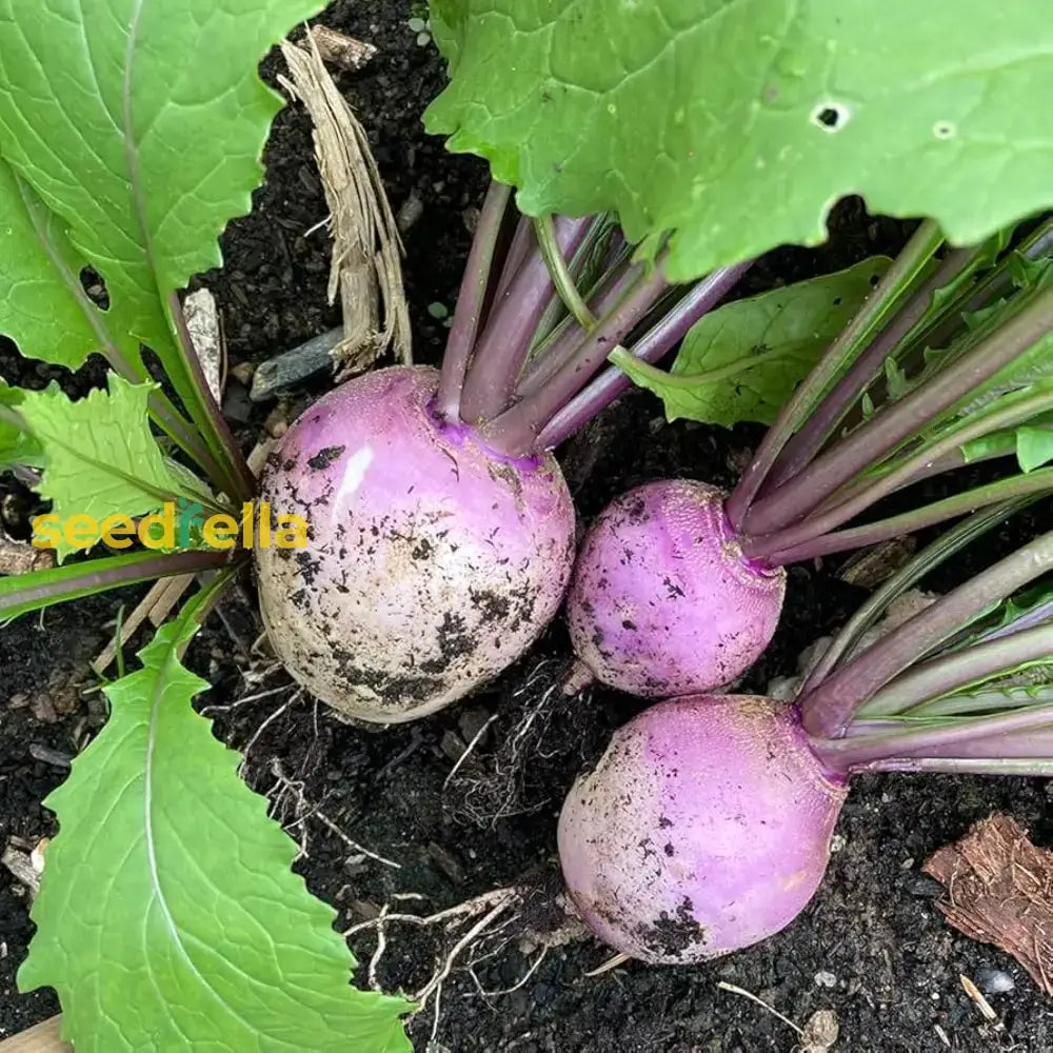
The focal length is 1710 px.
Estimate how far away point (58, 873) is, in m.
0.372
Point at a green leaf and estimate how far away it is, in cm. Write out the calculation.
Pixel: (756, 349)
Edge pixels: (663, 401), (889, 262)
Size in pixels = sqrt((889 - 663)**2 + (401 - 262)**2) = 265 px
Physical size ~ 6.1 cm
Distance from the camera = focal length * physical size / size in pixels = 1710 * 6.1 / 265 = 39.4 cm
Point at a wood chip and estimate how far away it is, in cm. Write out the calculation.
Pixel: (206, 338)
Edge pixels: (197, 291), (220, 401)
Size in pixels = sqrt((220 - 197)**2 + (401 - 291)**2) = 112 px
Physical size ~ 2.9 cm
Distance from the camera = focal length * physical size / size in pixels = 1710 * 2.9 / 112 = 44.3 cm
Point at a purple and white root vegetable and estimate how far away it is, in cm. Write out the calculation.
Pixel: (454, 474)
Edge pixels: (319, 697), (610, 225)
Size in pixels = sqrt((610 - 319)**2 + (697 - 225)**2) = 554 px
Physical size ~ 12.4 cm
Distance from the camera = focal length * physical size / size in pixels = 1710 * 12.4 / 554 = 38.3 cm
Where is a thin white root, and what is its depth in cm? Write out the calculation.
Pixel: (441, 915)
Edge pixels: (344, 930), (517, 896)
Size in pixels = sqrt((517 - 344)**2 + (930 - 896)**2) = 176 px
Physical size ~ 4.4 cm
Distance from the camera = focal length * physical size / size in pixels = 1710 * 4.4 / 176 = 42.8 cm
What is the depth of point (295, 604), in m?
0.392
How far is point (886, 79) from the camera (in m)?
0.290
